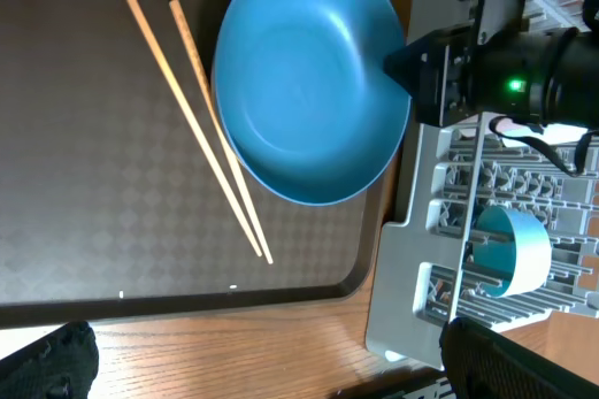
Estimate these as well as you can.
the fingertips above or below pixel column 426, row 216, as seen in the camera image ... below
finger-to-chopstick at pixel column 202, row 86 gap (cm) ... 25.7
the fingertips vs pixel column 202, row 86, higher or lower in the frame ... lower
